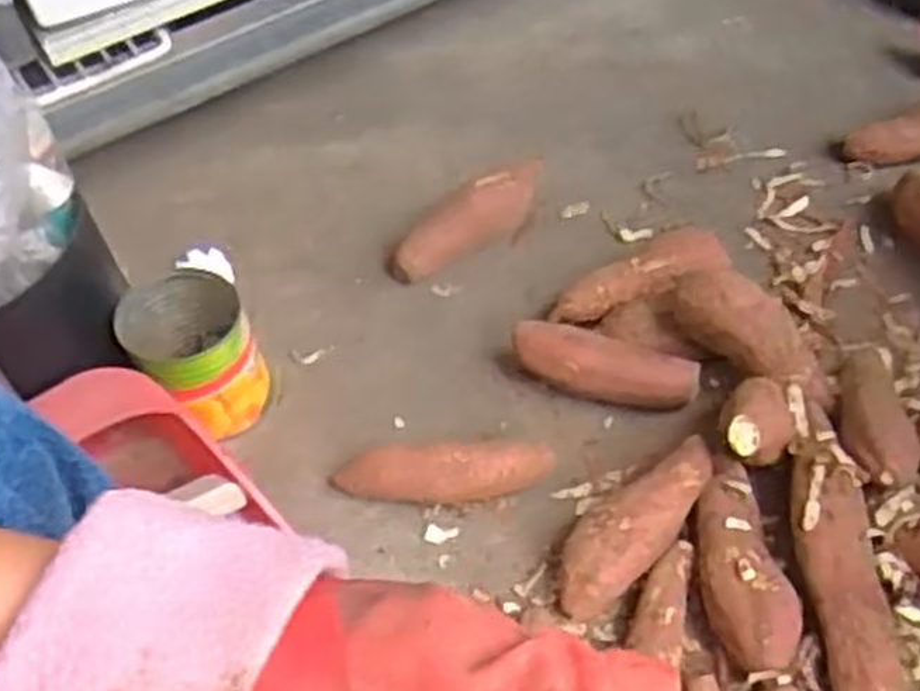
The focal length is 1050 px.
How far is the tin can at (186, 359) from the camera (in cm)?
91.5
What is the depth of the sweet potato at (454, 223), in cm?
102.6
